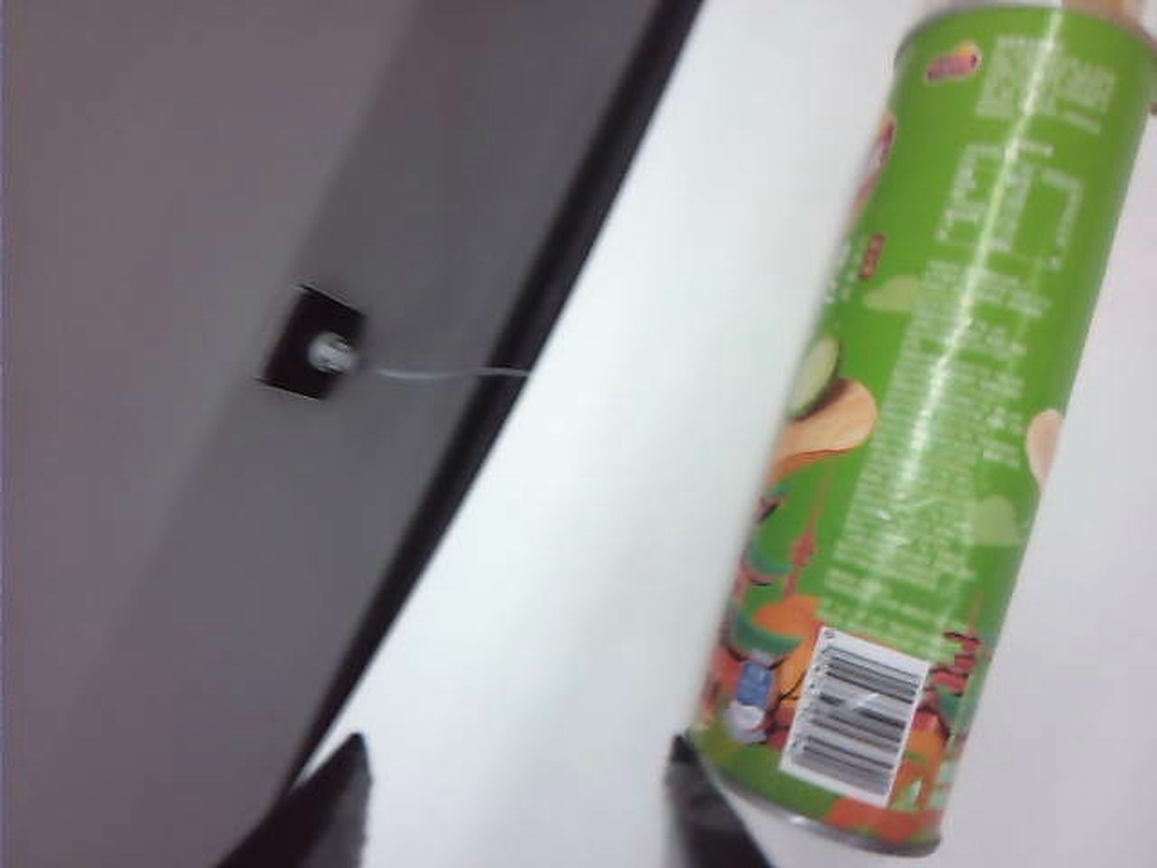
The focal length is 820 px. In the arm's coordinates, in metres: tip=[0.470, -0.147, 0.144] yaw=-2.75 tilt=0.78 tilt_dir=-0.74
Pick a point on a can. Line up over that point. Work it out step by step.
Can: pixel (930, 393)
Going straight down, the gripper lands at: (737, 675)
Error right in the picture ≈ 0.047 m
Error up in the picture ≈ 0.067 m
Picture right, in the arm's axes = (cos(yaw), sin(yaw)) = (cos(-2.75), sin(-2.75)) = (-0.924, -0.382)
Picture up, in the arm's axes = (-sin(yaw), cos(yaw)) = (0.382, -0.924)
Move = error right * picture right + error up * picture up = 0.047 * (-0.924, -0.382) + 0.067 * (0.382, -0.924) = (-0.018, -0.080) m
Target = tip + move = (0.470, -0.147) + (-0.018, -0.080) = (0.452, -0.227) m
Distance to move = sqrt((-0.018)^2 + (-0.080)^2) = 0.082 m
Lined up before moving (within 0.02 m)? 0.082 >= 0.02, so no
